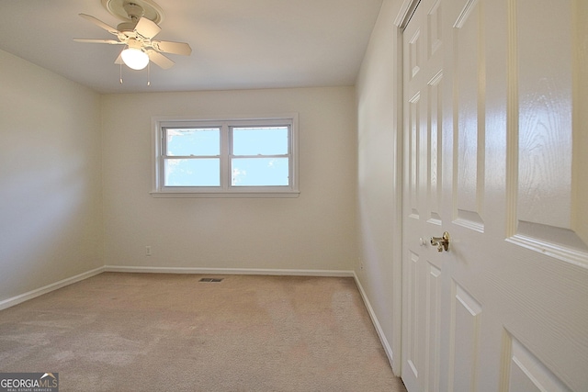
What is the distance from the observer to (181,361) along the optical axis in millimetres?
1736

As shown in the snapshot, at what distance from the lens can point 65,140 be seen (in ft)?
10.7

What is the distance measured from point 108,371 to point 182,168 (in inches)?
107

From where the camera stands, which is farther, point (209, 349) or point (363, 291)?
point (363, 291)

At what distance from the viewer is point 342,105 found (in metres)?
3.50

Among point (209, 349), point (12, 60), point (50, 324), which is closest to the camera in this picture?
point (209, 349)

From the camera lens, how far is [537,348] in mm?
520

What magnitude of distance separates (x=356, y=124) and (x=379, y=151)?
1426mm

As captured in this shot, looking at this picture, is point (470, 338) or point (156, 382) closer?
point (470, 338)

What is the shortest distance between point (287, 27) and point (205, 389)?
9.01 ft

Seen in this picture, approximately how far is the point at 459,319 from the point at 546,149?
0.64 m

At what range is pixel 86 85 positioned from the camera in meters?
3.48

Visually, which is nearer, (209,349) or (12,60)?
(209,349)

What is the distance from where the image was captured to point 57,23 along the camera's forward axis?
7.04 feet

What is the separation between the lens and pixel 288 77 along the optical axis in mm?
3221

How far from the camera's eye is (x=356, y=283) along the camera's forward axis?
10.5ft

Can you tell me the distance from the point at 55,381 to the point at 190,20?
271cm

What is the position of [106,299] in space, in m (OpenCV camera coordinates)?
(-2.06, 1.14, 2.79)

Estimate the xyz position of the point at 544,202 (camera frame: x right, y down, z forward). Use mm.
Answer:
(500, 13, 508)

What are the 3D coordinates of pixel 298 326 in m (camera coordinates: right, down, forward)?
(0.04, 1.13, 2.20)

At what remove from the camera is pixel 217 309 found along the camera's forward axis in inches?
99.4

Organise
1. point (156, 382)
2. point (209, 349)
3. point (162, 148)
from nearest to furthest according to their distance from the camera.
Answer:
point (156, 382)
point (209, 349)
point (162, 148)

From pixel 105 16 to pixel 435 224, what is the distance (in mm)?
2826
